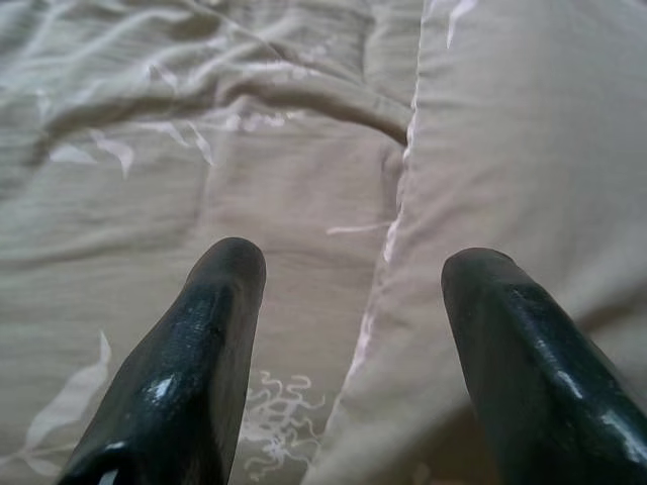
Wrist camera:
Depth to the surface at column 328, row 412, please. 10.2 inches
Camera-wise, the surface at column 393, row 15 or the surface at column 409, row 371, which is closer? The surface at column 409, row 371
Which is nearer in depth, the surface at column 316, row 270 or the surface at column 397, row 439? The surface at column 397, row 439
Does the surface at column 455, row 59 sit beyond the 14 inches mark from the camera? No
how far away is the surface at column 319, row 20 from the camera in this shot 15.0 inches
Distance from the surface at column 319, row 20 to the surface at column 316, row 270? 9.6 inches
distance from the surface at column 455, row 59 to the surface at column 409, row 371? 8.1 inches
